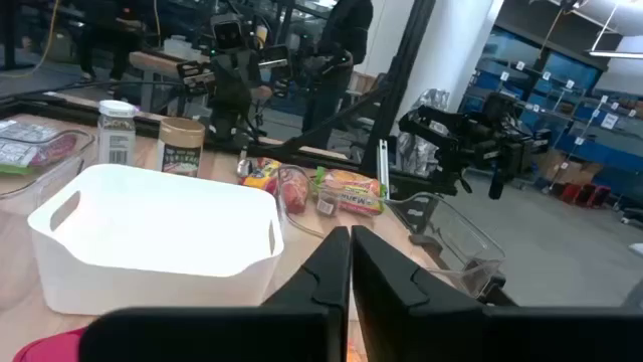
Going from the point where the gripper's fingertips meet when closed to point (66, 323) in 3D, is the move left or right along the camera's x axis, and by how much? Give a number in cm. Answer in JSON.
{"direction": "left", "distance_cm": 21.5}

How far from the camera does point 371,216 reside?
617 millimetres

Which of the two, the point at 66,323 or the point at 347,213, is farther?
the point at 347,213

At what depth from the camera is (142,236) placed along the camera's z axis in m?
0.373

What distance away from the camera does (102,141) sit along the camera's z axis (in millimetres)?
451

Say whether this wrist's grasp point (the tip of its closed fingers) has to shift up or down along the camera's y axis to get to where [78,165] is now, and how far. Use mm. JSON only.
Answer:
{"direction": "up", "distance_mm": 47}

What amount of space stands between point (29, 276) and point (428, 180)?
84.6 centimetres

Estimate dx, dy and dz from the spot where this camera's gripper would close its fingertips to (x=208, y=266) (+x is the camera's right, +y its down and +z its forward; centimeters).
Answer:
(-13.8, 7.3, 25.0)

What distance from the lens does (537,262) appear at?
92.49 inches

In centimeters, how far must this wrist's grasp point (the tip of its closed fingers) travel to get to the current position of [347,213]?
49.3

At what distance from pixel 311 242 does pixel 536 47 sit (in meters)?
4.636

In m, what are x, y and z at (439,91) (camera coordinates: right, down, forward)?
(0.870, -0.699, 2.429)

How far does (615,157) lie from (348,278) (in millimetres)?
5336

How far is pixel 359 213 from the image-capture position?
0.614 m

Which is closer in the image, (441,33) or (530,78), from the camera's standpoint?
(441,33)

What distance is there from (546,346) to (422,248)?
21.15 inches

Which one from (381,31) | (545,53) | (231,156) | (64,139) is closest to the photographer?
(64,139)

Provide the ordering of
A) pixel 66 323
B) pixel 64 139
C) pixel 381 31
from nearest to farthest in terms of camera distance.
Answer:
1. pixel 66 323
2. pixel 64 139
3. pixel 381 31

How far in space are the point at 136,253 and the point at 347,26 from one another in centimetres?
200.6

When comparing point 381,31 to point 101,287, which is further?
point 381,31

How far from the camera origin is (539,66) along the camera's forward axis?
4008mm

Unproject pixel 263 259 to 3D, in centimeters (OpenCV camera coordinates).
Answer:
(-5.2, 6.5, 28.0)

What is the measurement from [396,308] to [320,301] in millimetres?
15

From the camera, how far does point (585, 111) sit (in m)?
4.065

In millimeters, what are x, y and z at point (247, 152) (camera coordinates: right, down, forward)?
(-170, -71, 730)

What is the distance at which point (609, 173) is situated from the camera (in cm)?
403.9

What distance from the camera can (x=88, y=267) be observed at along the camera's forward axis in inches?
9.87
